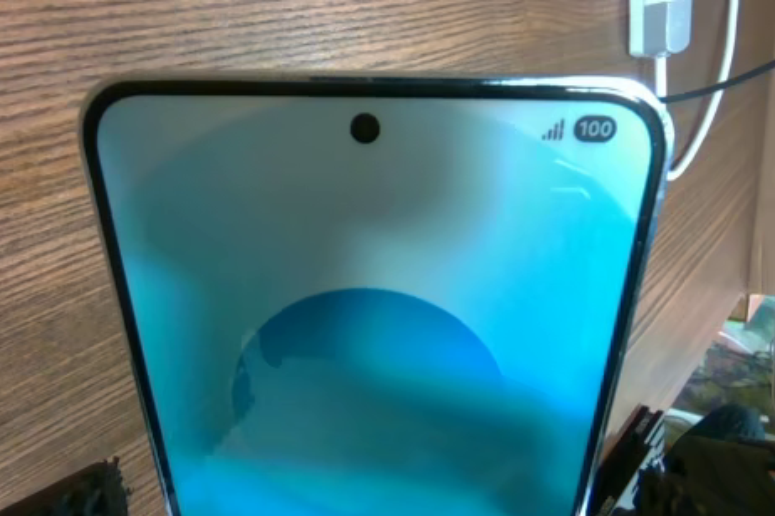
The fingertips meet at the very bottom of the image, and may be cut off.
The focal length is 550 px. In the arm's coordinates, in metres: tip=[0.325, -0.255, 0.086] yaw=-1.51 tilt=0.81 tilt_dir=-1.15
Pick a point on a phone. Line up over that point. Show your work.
Phone: at (376, 232)
Spot straight below the gripper: (154, 364)
Error right in the picture ~ -0.012 m, ignoring height (the point only appears right of the landing spot because of the viewpoint)
Error up in the picture ~ 0.047 m
Picture right, in the arm's axes = (cos(yaw), sin(yaw)) = (cos(-1.51), sin(-1.51)) = (0.061, -0.998)
Picture up, in the arm's axes = (-sin(yaw), cos(yaw)) = (0.998, 0.061)
Move = error right * picture right + error up * picture up = -0.012 * (0.061, -0.998) + 0.047 * (0.998, 0.061) = (0.046, 0.015) m
Goal = tip + move = (0.325, -0.255) + (0.046, 0.015) = (0.371, -0.240) m
Length of the move = sqrt(0.046**2 + 0.015**2) = 0.048 m
Lined up before the move (within 0.02 m)? 0.048 >= 0.02, so no
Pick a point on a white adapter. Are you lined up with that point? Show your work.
White adapter: at (666, 36)
Spot straight below the gripper: (154, 364)
Error right in the picture ~ 0.326 m
Error up in the picture ~ 0.154 m
Picture right, in the arm's axes = (cos(yaw), sin(yaw)) = (cos(-1.51), sin(-1.51)) = (0.061, -0.998)
Picture up, in the arm's axes = (-sin(yaw), cos(yaw)) = (0.998, 0.061)
Move = error right * picture right + error up * picture up = 0.326 * (0.061, -0.998) + 0.154 * (0.998, 0.061) = (0.174, -0.316) m
Goal = tip + move = (0.325, -0.255) + (0.174, -0.316) = (0.499, -0.571) m
Length of the move = sqrt(0.174**2 + (-0.316)**2) = 0.361 m
Lined up (within 0.02 m)? 0.361 >= 0.02, so no
